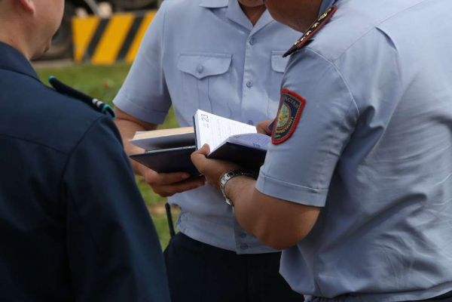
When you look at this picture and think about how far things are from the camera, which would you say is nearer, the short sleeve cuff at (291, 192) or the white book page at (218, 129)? the short sleeve cuff
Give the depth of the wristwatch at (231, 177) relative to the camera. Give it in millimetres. roughly 2265 mm
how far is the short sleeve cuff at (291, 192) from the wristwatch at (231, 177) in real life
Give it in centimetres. roughly 24.1 cm
